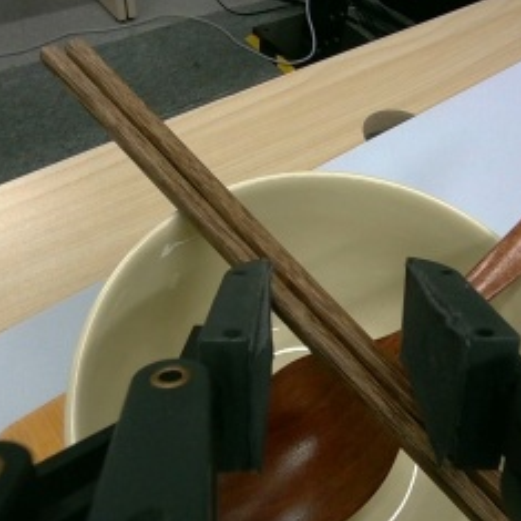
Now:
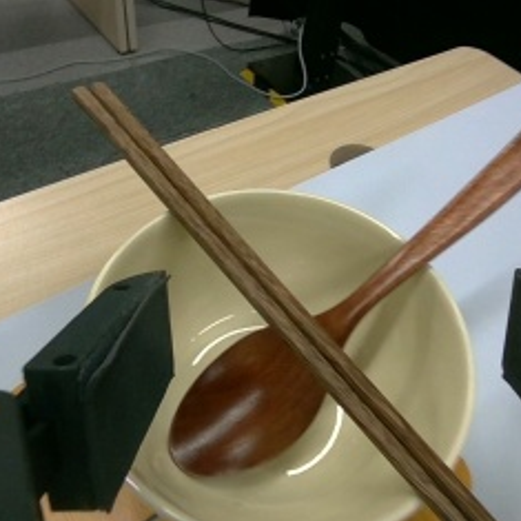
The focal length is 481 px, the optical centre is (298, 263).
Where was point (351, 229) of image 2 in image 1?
[419, 220]
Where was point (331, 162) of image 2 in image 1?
[365, 133]
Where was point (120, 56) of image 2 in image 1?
[119, 25]
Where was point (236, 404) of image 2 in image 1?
[283, 451]
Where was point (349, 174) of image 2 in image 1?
[389, 145]
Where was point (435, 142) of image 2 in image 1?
[485, 105]
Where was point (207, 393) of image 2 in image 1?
hidden
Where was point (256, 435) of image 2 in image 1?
[311, 493]
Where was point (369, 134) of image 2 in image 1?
[405, 97]
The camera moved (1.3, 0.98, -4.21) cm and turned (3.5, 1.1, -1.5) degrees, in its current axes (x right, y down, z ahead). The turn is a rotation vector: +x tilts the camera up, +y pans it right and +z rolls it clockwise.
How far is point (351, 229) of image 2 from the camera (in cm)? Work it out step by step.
In image 1: (419, 220)
Lens distortion: small
With the camera's turn undone = (419, 220) rotated by (-3.5, -1.1, 1.5) degrees = (410, 253)
Disparity in x = 410 - 351 = 59 px
Pixels from centre = 410 - 298 = 112 px
Depth = (focal length * move right - pixels from centre * move ahead) / disparity = (481 * 1.3 - 112 * (-4.21)) / 59 = (625.3 - (-471.52)) / 59 = 1096.82 / 59 = 18.6 cm
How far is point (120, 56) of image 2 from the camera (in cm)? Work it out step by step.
In image 1: (119, 25)
Lens distortion: small
With the camera's turn undone = (119, 25) rotated by (-3.5, -1.1, 1.5) degrees = (119, 54)
Disparity in y = 54 - 56 = -2 px, too small to triangulate
Depth by eye ≈ 147.9 cm
